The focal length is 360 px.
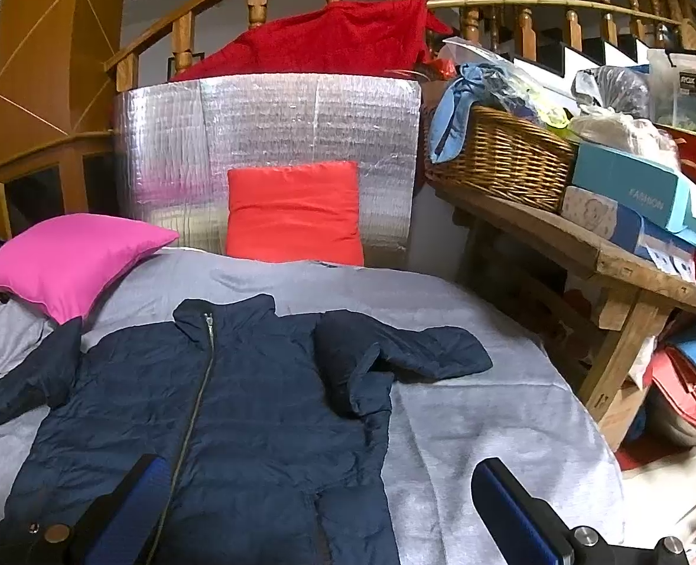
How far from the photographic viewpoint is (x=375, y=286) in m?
0.861

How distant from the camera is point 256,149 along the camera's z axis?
1.105m

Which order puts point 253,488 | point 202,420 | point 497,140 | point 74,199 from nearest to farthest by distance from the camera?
point 253,488 → point 202,420 → point 497,140 → point 74,199

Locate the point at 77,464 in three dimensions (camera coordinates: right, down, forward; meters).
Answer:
(-0.317, 0.199, 0.295)

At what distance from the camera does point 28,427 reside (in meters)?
0.346

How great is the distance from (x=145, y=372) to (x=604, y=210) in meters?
0.913

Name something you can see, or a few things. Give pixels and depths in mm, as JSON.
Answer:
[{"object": "coat", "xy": [241, 437], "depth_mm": 380}, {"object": "wooden table", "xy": [608, 254], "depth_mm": 453}, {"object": "wicker basket", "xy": [501, 153], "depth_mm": 760}, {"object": "grey sheet", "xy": [490, 425], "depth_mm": 439}]

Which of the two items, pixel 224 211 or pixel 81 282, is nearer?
pixel 81 282

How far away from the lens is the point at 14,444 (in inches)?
12.18

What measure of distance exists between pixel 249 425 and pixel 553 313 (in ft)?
2.853

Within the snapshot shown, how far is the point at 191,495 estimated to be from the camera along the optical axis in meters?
0.294

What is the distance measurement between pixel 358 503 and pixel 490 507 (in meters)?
0.267

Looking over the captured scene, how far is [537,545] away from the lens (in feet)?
0.200

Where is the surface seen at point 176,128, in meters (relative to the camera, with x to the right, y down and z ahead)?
(-0.542, -0.533, 1.028)

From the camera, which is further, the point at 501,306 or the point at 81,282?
the point at 501,306

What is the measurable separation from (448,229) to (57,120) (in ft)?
4.460

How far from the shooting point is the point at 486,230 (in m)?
1.245

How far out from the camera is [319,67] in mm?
1019
